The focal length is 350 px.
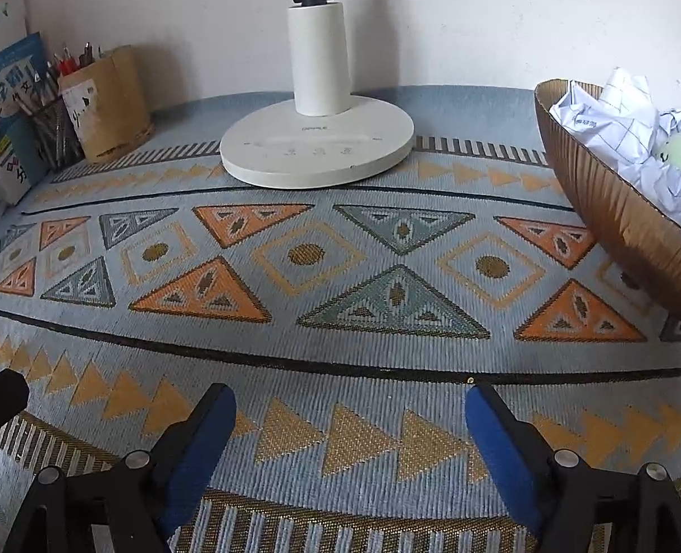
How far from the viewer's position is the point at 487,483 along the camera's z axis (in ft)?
0.329

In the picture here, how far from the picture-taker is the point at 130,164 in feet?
0.969

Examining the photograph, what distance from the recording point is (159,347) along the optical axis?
150mm

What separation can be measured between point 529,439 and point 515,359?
6.8 cm

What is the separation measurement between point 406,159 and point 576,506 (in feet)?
0.790

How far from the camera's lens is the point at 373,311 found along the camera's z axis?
6.16 inches

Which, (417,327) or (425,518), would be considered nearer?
(425,518)

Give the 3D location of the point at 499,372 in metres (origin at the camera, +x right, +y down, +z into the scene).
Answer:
(0.067, 0.040, 0.131)

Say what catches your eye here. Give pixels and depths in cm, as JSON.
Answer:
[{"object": "white desk lamp", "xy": [317, 146], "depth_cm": 23.5}, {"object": "ribbed brown bowl", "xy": [641, 241], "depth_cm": 10.6}]

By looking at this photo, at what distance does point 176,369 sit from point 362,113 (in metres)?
0.243

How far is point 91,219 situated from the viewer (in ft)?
0.775

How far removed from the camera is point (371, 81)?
315mm

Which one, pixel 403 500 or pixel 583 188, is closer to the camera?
pixel 403 500

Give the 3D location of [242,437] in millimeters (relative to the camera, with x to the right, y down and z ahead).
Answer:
(-38, 62, 120)

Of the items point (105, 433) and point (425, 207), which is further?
point (425, 207)

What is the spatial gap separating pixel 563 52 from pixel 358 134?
0.245 meters

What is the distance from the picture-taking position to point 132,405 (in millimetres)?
129

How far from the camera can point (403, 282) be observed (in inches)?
6.55
